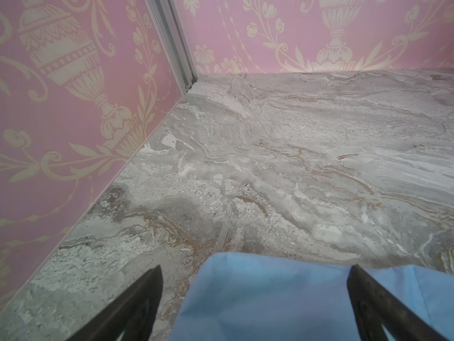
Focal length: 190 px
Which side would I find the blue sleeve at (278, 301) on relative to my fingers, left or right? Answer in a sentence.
The lateral correction needed for the blue sleeve at (278, 301) is to the right.

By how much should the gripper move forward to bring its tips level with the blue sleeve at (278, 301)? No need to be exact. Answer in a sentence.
Projected onto the approach axis, the distance from the fingertips to the blue sleeve at (278, 301) comes to 0.01 meters.

